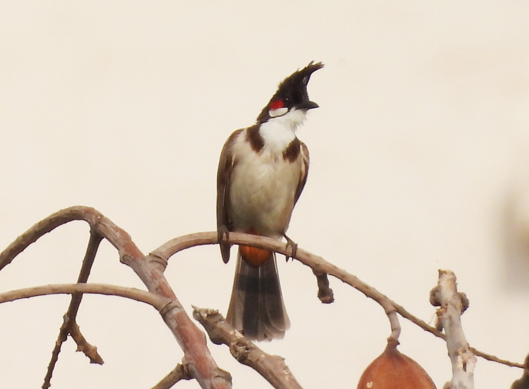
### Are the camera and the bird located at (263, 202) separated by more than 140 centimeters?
Nope.

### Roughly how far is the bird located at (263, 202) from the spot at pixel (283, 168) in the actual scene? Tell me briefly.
I'd say 3 centimeters.

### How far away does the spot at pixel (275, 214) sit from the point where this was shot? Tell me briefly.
The camera is 77 centimeters from the spot at pixel (275, 214).

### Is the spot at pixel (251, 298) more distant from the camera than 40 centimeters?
Yep.

